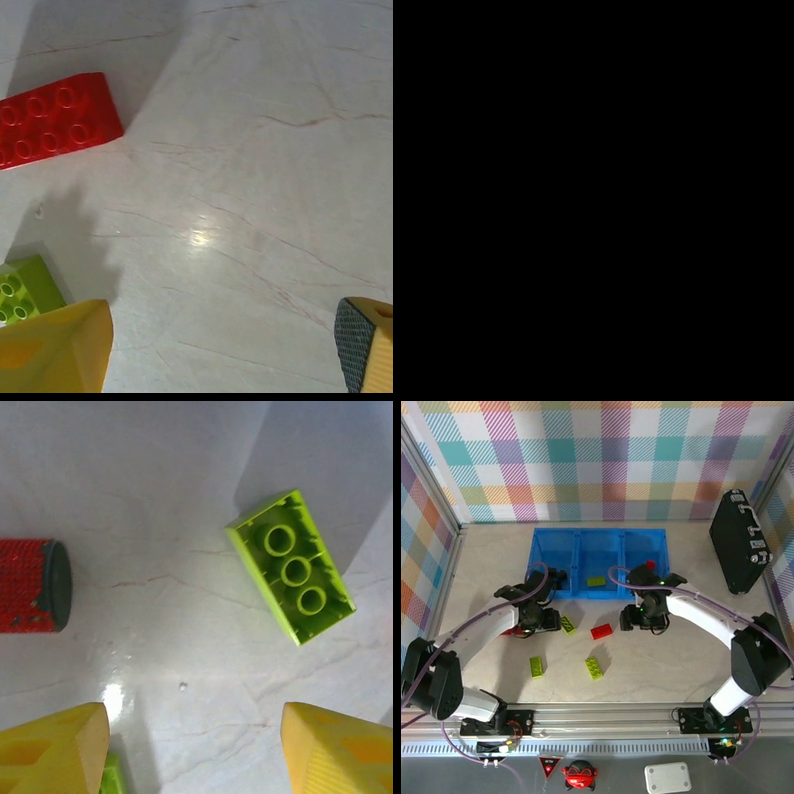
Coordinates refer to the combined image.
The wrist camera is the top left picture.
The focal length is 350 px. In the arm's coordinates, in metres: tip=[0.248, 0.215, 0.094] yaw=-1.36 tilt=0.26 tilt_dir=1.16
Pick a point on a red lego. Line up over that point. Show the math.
Red lego: pixel (48, 119)
Going straight down, the gripper lands at: (259, 207)
Offset right in the image ≈ -0.094 m
Offset up in the image ≈ 0.044 m
Image right, in the arm's axes = (cos(yaw), sin(yaw)) = (cos(-1.36), sin(-1.36)) = (0.209, -0.978)
Image up, in the arm's axes = (-sin(yaw), cos(yaw)) = (0.978, 0.209)
Move = offset right × image right + offset up × image up = -0.094 × (0.209, -0.978) + 0.044 × (0.978, 0.209) = (0.023, 0.101) m
Target = tip + move = (0.248, 0.215) + (0.023, 0.101) = (0.271, 0.316) m
Length of the move = √(0.023² + 0.101²) = 0.104 m
Lined up before the move (within 0.02 m)? 0.104 ≥ 0.02, so no
